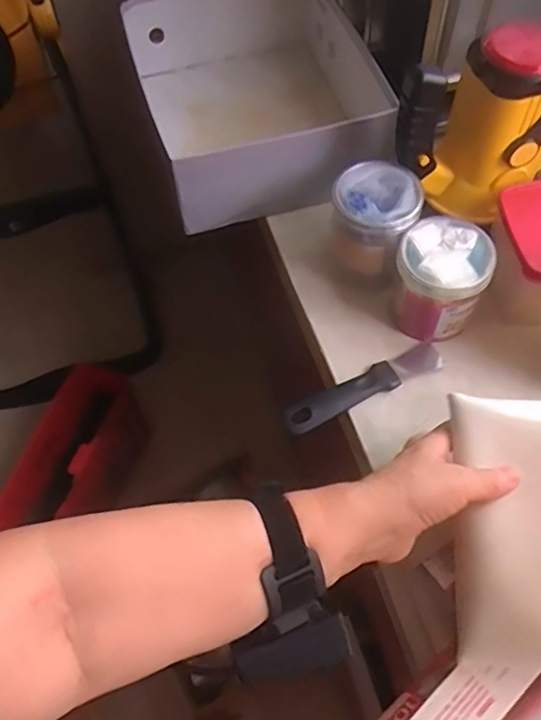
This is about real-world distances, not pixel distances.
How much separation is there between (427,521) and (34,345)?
1490 mm

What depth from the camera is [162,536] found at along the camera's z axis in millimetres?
311

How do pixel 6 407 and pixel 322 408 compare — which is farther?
pixel 6 407

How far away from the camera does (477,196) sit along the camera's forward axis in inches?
23.74

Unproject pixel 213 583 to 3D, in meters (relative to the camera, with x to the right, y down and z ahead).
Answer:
(-0.030, 0.116, 0.314)

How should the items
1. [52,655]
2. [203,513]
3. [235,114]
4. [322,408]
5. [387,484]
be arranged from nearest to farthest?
[52,655] → [203,513] → [387,484] → [322,408] → [235,114]

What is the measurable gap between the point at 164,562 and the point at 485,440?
0.234 meters

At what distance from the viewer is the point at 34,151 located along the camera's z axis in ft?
3.638

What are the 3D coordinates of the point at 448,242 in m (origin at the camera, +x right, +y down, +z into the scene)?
(0.162, -0.107, 0.552)

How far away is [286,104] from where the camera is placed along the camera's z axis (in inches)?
29.33

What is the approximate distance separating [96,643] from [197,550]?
2.50 inches

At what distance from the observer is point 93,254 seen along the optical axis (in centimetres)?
141.6

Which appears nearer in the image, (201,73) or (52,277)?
(201,73)

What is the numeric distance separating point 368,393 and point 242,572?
0.902 feet

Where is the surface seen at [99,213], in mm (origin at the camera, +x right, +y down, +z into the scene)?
(-358, -308, 1274)

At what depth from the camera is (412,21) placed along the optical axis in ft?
2.287

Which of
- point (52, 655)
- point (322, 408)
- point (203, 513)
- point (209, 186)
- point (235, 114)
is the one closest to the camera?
point (52, 655)

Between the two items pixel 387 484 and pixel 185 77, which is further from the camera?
pixel 185 77

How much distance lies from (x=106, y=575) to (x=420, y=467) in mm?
201

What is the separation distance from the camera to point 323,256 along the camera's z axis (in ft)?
2.111

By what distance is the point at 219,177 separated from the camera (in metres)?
0.610

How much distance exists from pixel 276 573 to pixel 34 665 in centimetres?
12.6

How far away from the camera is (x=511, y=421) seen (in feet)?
1.378
